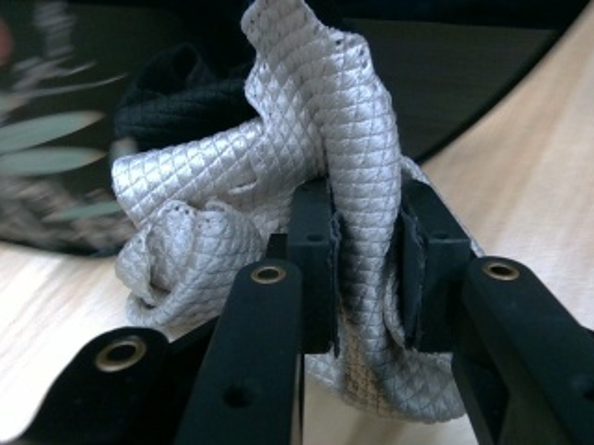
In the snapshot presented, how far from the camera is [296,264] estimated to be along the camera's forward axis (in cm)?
7.1

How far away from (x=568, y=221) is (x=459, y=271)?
2.74 inches

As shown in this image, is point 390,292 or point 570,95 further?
point 570,95

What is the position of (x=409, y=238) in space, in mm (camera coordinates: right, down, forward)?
(22, 3, 78)

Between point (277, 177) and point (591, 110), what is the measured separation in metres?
0.12

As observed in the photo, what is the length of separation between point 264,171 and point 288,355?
4.3 cm

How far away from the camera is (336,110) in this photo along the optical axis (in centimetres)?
7.3

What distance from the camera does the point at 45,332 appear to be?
0.388 ft

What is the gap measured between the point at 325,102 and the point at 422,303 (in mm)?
41

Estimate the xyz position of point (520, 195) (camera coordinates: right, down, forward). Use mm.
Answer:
(69, -8, 119)

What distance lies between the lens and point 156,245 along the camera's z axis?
88 mm

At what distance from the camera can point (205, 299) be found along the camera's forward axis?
0.303 ft

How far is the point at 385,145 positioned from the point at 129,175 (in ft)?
0.17

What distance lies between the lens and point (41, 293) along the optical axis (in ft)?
0.40

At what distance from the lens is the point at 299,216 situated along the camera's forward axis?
79mm

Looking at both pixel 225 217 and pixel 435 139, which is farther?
pixel 435 139

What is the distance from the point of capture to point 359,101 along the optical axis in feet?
0.23

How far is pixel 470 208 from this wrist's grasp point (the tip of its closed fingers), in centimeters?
4.1

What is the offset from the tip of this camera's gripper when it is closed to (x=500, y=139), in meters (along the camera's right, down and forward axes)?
(0.053, -0.023, 0.020)

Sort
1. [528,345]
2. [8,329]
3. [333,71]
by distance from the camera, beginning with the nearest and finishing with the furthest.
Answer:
[528,345], [333,71], [8,329]

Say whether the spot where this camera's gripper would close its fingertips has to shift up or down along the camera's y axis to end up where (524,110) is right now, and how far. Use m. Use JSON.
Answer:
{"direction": "up", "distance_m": 0.034}

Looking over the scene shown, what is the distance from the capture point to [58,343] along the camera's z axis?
0.12 metres

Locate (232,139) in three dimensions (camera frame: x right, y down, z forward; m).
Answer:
(-0.012, -0.016, 0.081)

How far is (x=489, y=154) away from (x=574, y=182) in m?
0.03

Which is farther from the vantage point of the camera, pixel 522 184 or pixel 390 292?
pixel 522 184

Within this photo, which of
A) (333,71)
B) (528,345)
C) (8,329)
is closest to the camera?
(528,345)

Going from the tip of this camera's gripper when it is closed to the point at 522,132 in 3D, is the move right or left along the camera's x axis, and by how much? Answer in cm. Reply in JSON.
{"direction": "right", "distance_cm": 6.1}
